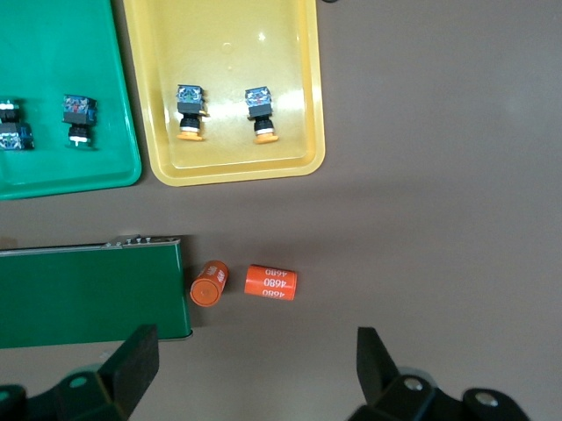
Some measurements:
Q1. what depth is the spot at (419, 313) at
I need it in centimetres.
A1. 59.2 cm

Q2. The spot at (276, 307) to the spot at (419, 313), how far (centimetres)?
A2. 25.1 cm

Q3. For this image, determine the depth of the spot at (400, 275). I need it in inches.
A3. 22.7 in

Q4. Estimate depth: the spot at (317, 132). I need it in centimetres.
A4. 50.9 cm

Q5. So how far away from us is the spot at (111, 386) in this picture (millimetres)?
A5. 112 mm

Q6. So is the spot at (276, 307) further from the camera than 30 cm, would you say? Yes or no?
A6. Yes

